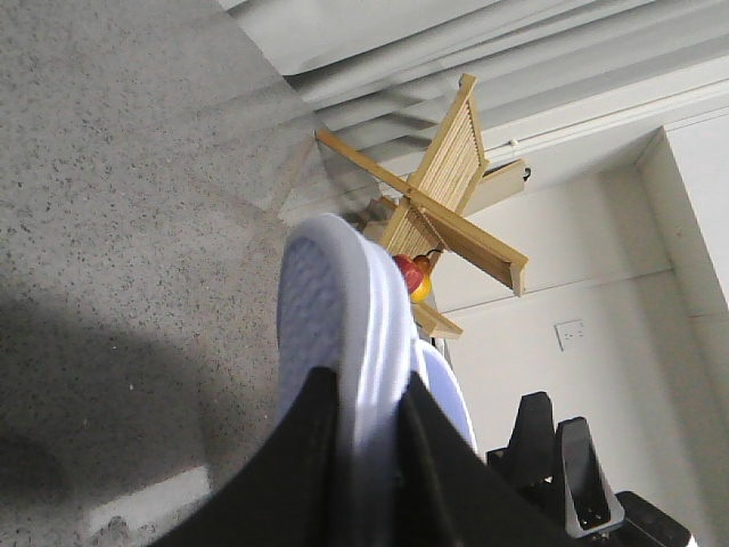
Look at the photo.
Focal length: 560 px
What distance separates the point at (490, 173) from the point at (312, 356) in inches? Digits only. 56.0
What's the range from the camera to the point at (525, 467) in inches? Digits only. 16.3
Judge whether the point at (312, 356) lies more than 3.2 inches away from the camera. Yes.
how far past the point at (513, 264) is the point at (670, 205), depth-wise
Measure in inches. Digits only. 28.5
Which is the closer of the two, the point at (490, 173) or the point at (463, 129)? point at (463, 129)
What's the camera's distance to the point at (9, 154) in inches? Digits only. 11.8
